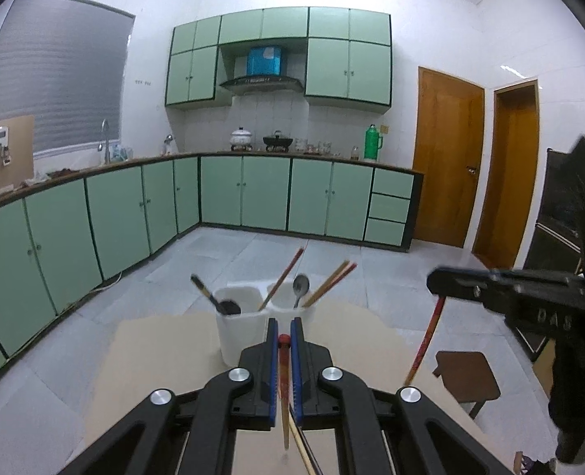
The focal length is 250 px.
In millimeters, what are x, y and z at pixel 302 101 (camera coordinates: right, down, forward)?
(120, -1480, 2465)

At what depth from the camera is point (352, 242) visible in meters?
2.357

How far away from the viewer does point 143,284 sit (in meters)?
1.433

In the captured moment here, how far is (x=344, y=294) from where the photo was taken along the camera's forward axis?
5.096 ft

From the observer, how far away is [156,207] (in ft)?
5.867

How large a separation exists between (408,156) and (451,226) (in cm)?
98.6

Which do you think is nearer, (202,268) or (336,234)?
(202,268)

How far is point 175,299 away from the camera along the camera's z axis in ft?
4.378

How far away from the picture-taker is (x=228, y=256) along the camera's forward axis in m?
1.951

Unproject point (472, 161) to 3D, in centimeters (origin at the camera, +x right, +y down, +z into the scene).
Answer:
(208.8, -93.7, 229.9)

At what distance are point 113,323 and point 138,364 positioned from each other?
1025 millimetres

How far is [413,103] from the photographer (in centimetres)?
224.6

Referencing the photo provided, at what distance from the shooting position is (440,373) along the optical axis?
0.724 metres

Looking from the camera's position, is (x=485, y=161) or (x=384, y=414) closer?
(x=384, y=414)

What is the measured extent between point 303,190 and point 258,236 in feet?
2.001

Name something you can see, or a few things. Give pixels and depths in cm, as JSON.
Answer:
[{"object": "beige table", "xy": [168, 350], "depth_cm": 37.4}, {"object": "white utensil holder", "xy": [242, 334], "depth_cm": 33.4}]

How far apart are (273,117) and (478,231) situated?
270.3 centimetres

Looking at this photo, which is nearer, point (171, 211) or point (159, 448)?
point (159, 448)
